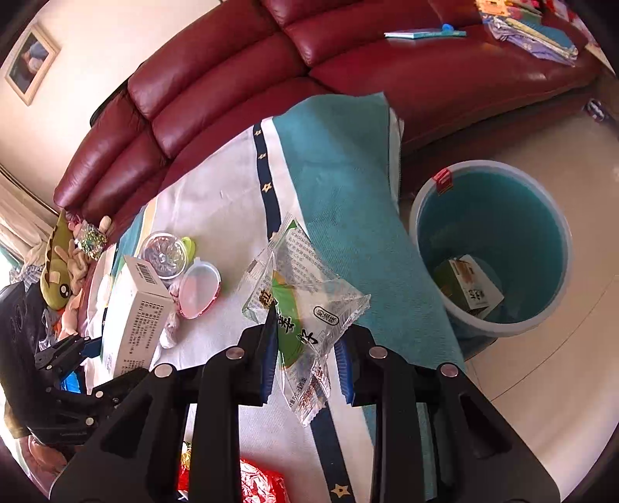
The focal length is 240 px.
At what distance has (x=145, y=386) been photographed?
0.06m

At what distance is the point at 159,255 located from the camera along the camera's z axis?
24.7 cm

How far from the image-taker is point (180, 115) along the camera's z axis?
78.3 cm

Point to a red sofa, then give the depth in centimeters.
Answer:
[217,77], 71.9 centimeters

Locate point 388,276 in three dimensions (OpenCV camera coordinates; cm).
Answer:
(6.9, 2.2, 19.2)

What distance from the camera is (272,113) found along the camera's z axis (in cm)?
61.5

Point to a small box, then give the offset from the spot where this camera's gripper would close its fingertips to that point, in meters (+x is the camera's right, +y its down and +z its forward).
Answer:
[470,288], offset (0.274, 0.029, 0.197)

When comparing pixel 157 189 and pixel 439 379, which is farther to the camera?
pixel 157 189

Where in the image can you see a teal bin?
[557, 232]

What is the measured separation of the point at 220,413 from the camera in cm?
4.9

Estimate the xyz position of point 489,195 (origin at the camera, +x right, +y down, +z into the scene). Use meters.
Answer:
(0.277, -0.082, 0.274)

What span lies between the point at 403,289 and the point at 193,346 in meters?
0.24

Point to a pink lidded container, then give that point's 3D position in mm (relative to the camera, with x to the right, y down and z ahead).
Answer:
(199,288), at (-131, 48, 269)

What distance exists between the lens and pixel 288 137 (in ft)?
1.19

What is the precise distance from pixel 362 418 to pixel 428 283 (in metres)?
0.12

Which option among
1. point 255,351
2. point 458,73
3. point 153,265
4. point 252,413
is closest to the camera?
point 255,351

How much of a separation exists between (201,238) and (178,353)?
172mm

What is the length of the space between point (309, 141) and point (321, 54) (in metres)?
0.70

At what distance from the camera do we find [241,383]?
0.07 m

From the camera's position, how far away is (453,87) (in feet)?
1.24

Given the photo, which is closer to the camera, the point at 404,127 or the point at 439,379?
the point at 439,379
